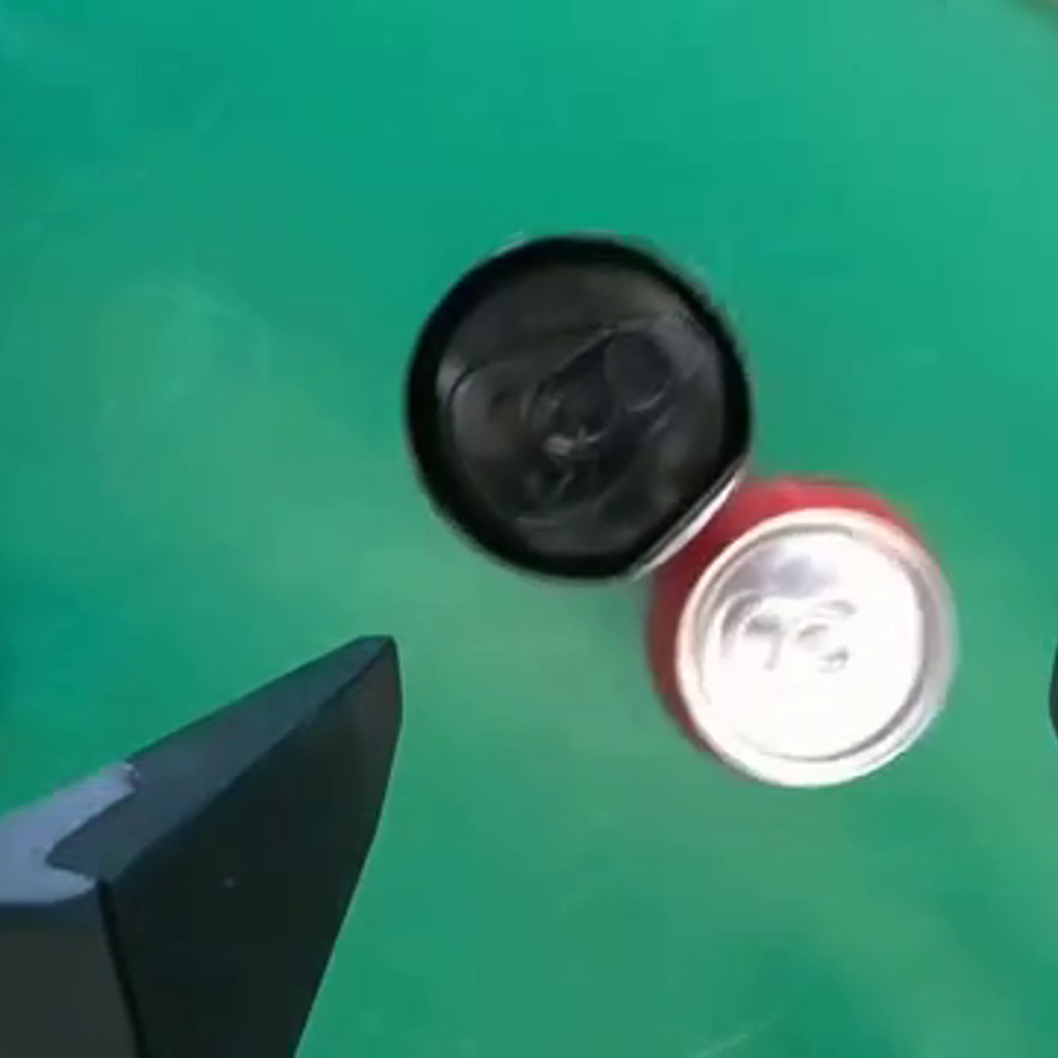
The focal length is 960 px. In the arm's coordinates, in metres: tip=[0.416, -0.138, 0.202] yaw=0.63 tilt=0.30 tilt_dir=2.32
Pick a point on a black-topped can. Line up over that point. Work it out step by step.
Black-topped can: pixel (583, 415)
Where the gripper would land: (729, 600)
Error right in the picture ~ -0.025 m
Error up in the picture ~ 0.034 m
Picture right, in the arm's axes = (cos(yaw), sin(yaw)) = (cos(0.63), sin(0.63)) = (0.808, 0.589)
Picture up, in the arm's axes = (-sin(yaw), cos(yaw)) = (-0.589, 0.808)
Move = error right * picture right + error up * picture up = -0.025 * (0.808, 0.589) + 0.034 * (-0.589, 0.808) = (-0.040, 0.013) m
Goal = tip + move = (0.416, -0.138) + (-0.040, 0.013) = (0.376, -0.125) m
Distance to move = sqrt((-0.040)**2 + 0.013**2) = 0.042 m
Lined up to begin with (within 0.02 m)? 0.042 >= 0.02, so no
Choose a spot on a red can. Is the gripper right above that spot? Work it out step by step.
Red can: pixel (803, 627)
Where the gripper would land: (729, 600)
Error right in the picture ~ 0.016 m
Error up in the picture ~ -0.005 m
Picture right, in the arm's axes = (cos(yaw), sin(yaw)) = (cos(0.63), sin(0.63)) = (0.808, 0.589)
Picture up, in the arm's axes = (-sin(yaw), cos(yaw)) = (-0.589, 0.808)
Move = error right * picture right + error up * picture up = 0.016 * (0.808, 0.589) + (-0.005) * (-0.589, 0.808) = (0.016, 0.005) m
Goal = tip + move = (0.416, -0.138) + (0.016, 0.005) = (0.432, -0.133) m
Distance to move = sqrt(0.016**2 + 0.005**2) = 0.017 m
Lined up (within 0.02 m)? 0.017 < 0.02, so yes
